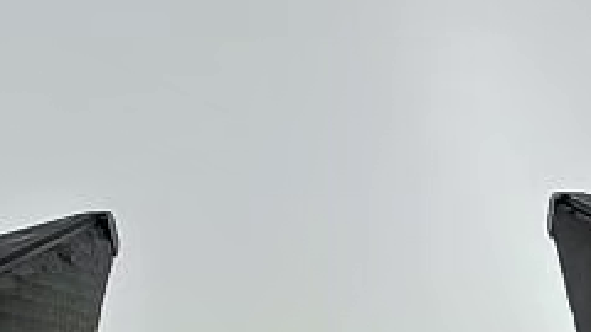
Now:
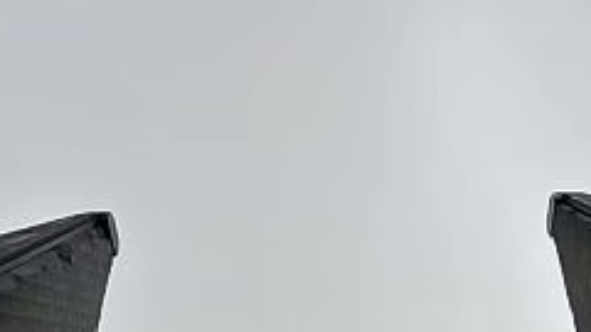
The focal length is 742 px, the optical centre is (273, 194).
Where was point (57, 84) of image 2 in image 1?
[97, 51]
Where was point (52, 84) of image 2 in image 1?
[92, 50]
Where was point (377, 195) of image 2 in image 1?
[416, 174]
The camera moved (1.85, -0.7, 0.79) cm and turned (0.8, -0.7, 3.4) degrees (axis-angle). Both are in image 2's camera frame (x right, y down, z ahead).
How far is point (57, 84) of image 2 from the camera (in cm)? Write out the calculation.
Match in image 1: (97, 51)
Lens distortion: small
Corrected for the turn = (97, 51) rotated by (-0.8, 0.7, -3.4) degrees = (99, 72)
Disparity in x = 99 - 57 = 42 px
Pixels from centre = 99 - 273 = -174 px
Depth = (focal length × move right - pixels from centre × move ahead) / disparity = (742 × 1.85 - (-174) × 0.79) / 42 = (1372.7 - (-137.46)) / 42 = 1510.16 / 42 = 36.0 cm
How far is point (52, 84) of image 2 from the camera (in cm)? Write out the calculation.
Match in image 1: (92, 50)
Lens distortion: small
Corrected for the turn = (92, 50) rotated by (-0.8, 0.7, -3.4) degrees = (94, 72)
Disparity in x = 94 - 52 = 42 px
Pixels from centre = 94 - 273 = -179 px
Depth = (focal length × move right - pixels from centre × move ahead) / disparity = (742 × 1.85 - (-179) × 0.79) / 42 = (1372.7 - (-141.41)) / 42 = 1514.11 / 42 = 36.1 cm
